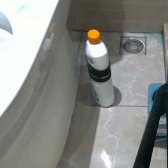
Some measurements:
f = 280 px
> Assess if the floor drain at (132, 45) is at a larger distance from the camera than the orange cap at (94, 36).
yes
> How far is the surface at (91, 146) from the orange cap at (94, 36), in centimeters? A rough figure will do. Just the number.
32
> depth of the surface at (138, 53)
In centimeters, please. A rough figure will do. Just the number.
103
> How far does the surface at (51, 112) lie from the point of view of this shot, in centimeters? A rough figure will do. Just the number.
72
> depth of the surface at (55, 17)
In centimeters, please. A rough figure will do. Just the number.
58
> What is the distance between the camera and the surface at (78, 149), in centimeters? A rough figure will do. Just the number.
83
